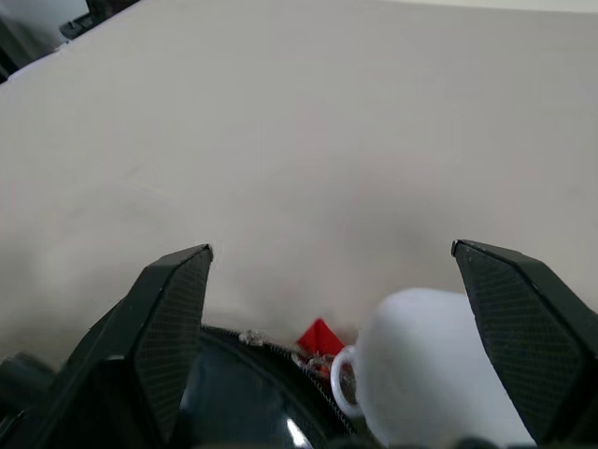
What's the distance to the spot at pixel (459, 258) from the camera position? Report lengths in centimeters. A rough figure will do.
About 10 centimeters

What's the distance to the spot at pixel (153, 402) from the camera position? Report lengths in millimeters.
About 63 millimeters

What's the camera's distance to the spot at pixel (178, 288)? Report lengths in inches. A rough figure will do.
About 3 inches

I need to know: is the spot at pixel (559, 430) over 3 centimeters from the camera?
Yes

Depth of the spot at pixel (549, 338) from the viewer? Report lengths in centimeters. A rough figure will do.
About 7 centimeters

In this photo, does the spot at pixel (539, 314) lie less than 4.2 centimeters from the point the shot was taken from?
No

